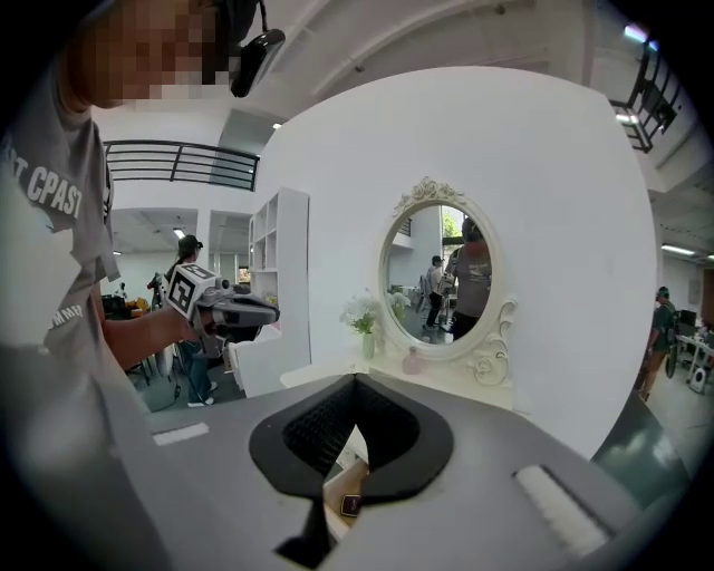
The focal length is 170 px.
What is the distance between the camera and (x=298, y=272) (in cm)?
136.7

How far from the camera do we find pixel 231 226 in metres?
3.313

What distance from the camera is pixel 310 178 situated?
4.430 feet

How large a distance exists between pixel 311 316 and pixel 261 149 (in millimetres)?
3905

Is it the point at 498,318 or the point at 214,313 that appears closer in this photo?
the point at 214,313

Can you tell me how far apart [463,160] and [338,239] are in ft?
2.712

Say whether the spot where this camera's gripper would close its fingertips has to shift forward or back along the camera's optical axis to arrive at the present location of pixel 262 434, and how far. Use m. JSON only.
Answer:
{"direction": "back", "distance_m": 0.061}

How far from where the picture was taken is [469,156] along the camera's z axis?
1.672ft

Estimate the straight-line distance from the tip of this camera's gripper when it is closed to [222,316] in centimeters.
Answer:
23.4

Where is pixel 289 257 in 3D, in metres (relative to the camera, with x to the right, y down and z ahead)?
(-0.553, -0.253, 1.303)

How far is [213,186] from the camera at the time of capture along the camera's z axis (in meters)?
2.474

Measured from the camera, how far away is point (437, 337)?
68.4cm

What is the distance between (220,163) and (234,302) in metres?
4.402

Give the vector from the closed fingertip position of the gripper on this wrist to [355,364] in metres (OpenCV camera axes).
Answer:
(-0.006, 0.343, 0.731)

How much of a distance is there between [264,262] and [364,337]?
1539mm

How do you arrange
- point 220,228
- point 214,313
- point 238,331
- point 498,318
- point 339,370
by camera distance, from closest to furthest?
point 214,313 < point 238,331 < point 498,318 < point 339,370 < point 220,228

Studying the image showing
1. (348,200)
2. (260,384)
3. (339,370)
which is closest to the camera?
(339,370)

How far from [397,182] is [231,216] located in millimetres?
3781

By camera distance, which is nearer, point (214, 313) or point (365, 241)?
point (214, 313)

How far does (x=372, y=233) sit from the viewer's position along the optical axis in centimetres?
88.7

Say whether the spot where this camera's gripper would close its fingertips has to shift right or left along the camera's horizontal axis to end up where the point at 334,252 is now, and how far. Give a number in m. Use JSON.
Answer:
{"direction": "left", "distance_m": 0.156}

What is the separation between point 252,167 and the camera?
9.556ft

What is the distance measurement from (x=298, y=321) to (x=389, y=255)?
3.229ft

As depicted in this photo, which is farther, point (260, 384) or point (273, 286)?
point (273, 286)

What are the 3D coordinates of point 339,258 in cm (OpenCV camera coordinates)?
(-11.9, -19.9, 110.1)

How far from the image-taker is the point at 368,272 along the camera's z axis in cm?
92.1

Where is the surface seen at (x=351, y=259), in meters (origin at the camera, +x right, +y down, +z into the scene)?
(-0.035, -0.176, 1.016)
